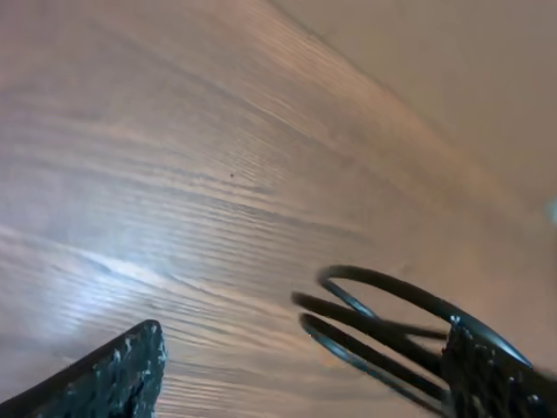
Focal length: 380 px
Prompt: Which is the more distant of the surface at <508, 102> and the surface at <0, 179>?
Response: The surface at <508, 102>.

Prompt: Let me know whether the surface at <236, 216> is farther from the camera than 700 millimetres. True or false?
Response: False.

Prompt: How far is the surface at <0, 179> to the surface at <508, 265>? A rough figure will do. Write numbers in words.
Response: Seven hundred seventy-six millimetres.

